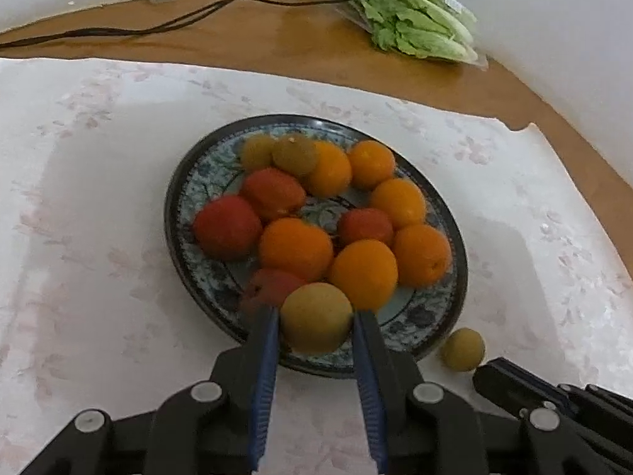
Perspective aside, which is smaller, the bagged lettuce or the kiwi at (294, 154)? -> the kiwi
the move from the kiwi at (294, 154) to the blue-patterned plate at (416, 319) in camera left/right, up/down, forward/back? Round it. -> 7 cm right, 9 cm down, 1 cm back
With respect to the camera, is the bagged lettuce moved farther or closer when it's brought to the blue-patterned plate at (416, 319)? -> closer
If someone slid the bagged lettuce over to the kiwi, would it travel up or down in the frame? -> down
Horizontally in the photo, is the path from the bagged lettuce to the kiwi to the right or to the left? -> left
